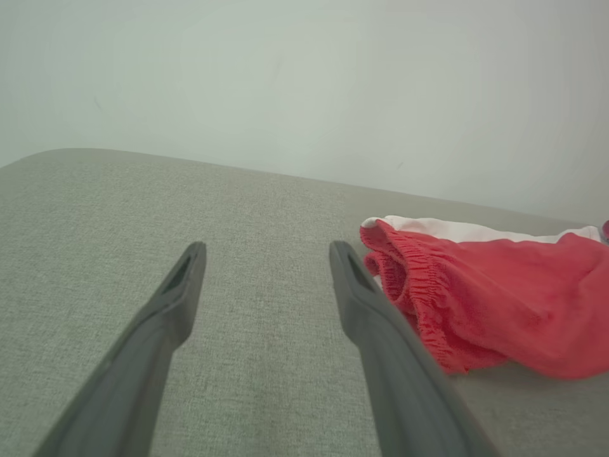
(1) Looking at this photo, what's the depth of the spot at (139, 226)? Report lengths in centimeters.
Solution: 26.6 cm
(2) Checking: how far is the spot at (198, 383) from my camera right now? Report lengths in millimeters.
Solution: 167 mm
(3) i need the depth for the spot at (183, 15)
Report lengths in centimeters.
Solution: 48.6 cm
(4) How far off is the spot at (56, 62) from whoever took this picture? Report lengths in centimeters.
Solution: 48.3 cm
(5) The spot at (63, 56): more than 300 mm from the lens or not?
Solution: yes
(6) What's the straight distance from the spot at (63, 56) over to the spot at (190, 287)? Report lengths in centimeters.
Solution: 64.3 cm
